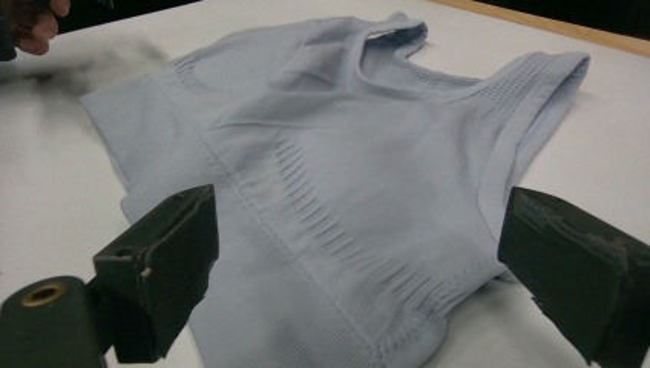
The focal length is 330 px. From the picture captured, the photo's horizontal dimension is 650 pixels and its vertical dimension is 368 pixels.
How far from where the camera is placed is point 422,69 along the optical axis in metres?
0.28

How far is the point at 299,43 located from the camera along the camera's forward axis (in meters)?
0.27

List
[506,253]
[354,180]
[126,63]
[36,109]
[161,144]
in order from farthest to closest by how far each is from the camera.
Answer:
1. [126,63]
2. [36,109]
3. [161,144]
4. [354,180]
5. [506,253]

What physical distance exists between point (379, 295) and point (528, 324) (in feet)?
0.21

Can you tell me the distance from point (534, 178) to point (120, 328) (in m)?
0.22

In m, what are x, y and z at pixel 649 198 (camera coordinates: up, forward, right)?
(-0.009, 0.191, 0.187)

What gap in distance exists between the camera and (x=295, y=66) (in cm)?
23.8

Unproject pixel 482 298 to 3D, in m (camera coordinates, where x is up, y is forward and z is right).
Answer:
(-0.053, 0.153, 0.073)

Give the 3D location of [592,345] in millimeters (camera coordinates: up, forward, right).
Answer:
(-32, 66, 54)

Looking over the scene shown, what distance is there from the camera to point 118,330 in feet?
0.21

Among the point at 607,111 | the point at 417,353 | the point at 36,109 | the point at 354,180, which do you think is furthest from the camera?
the point at 36,109

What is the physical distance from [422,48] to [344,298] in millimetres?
298

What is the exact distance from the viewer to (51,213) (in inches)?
8.27

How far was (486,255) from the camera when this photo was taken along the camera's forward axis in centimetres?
14.9

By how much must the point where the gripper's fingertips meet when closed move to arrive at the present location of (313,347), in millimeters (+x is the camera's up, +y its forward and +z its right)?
(-61, 25, -13)

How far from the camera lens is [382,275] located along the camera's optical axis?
153 millimetres

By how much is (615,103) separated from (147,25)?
53.8 centimetres

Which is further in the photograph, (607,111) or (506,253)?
(607,111)

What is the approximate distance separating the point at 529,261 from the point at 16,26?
432 mm

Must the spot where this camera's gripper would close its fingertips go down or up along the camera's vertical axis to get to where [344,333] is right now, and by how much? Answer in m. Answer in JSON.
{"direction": "down", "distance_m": 0.056}

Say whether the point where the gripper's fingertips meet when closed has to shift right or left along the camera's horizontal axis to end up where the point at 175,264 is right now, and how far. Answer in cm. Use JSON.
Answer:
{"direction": "left", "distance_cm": 4.0}

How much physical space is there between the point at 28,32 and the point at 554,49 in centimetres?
50.4

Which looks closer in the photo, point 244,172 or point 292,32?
point 244,172

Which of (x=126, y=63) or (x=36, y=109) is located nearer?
(x=36, y=109)

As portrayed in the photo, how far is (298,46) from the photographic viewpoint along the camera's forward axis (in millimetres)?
267

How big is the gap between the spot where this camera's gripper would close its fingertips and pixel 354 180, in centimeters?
7.6

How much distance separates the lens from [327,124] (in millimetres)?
219
